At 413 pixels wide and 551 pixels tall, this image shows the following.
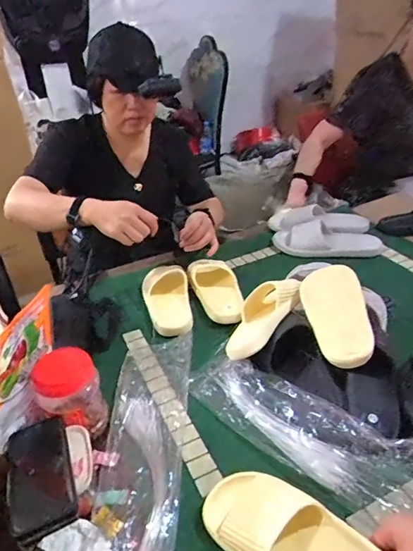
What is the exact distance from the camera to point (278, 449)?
25.41 inches

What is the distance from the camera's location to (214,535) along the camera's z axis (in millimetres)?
549

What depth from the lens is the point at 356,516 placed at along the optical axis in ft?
1.856

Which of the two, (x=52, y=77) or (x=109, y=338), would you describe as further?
(x=52, y=77)

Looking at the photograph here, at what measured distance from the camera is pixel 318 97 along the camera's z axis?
8.846 feet

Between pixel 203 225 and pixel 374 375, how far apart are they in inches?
20.27

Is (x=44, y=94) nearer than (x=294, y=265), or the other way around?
(x=294, y=265)

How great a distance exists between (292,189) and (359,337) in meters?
1.006

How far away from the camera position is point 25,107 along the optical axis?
242.3cm

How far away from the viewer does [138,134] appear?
117.4 centimetres

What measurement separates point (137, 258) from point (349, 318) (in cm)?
63.2

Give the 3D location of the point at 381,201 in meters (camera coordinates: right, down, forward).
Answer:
(0.599, -0.254, 1.502)

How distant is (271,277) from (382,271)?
0.266 metres

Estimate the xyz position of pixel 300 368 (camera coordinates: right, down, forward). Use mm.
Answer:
(153, 150, 712)

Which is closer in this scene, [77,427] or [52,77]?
[77,427]

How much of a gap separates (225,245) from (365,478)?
28.91 inches

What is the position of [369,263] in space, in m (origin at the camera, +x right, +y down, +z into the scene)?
(0.399, -0.030, 1.073)

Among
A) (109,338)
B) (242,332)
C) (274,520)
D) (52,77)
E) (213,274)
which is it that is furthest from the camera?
(52,77)

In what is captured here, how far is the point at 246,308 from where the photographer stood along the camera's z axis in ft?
2.867

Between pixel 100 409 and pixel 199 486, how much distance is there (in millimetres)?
205

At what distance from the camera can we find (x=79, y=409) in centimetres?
68.3

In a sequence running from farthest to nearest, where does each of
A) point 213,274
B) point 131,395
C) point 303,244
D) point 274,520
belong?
point 303,244, point 213,274, point 131,395, point 274,520

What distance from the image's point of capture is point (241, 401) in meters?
0.710
